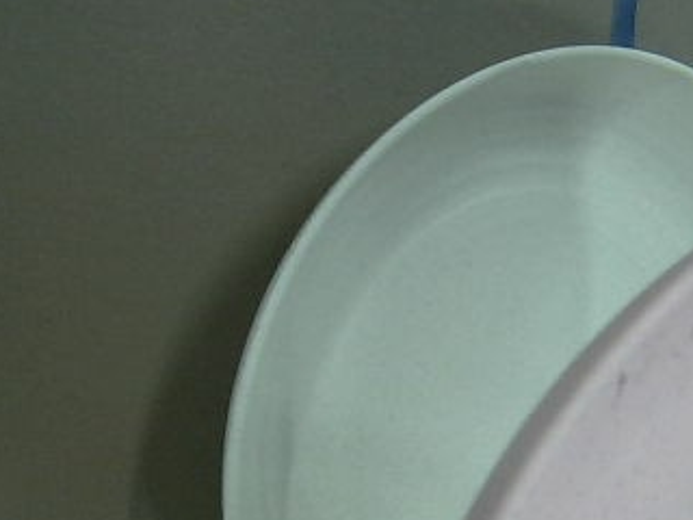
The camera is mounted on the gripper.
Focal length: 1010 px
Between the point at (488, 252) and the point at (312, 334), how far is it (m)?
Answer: 0.061 meters.
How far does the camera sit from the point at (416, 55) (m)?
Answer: 0.288 meters.
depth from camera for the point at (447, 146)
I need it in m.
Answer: 0.269 meters.
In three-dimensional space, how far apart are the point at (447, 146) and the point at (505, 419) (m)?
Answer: 0.086 meters.
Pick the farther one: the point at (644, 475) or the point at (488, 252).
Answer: The point at (488, 252).
